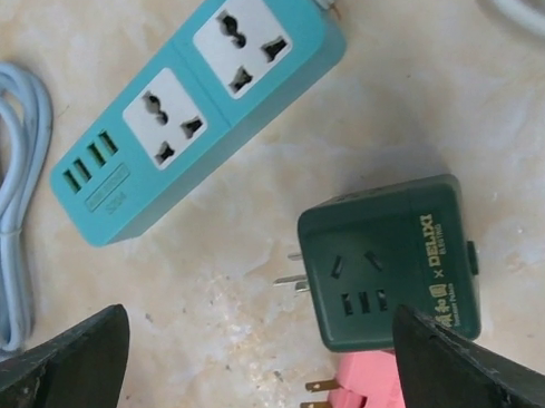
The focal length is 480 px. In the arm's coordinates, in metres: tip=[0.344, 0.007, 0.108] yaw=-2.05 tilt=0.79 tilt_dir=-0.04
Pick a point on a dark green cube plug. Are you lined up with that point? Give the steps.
Dark green cube plug: pixel (387, 250)
Going straight down, the gripper lands at: (309, 280)
Gap right in the image ≈ 0.030 m
Gap up in the image ≈ 0.014 m
Image right, in the arm's axes = (cos(yaw), sin(yaw)) = (cos(-2.05), sin(-2.05)) = (-0.461, -0.887)
Image up, in the arm's axes = (-sin(yaw), cos(yaw)) = (0.887, -0.461)
Move = gap right * image right + gap up * image up = 0.030 * (-0.461, -0.887) + 0.014 * (0.887, -0.461) = (-0.001, -0.033) m
Target = tip + move = (0.344, 0.007) + (-0.001, -0.033) = (0.343, -0.026) m
Length of the move = sqrt((-0.001)^2 + (-0.033)^2) = 0.033 m
Lined up (within 0.02 m)? 0.033 >= 0.02, so no
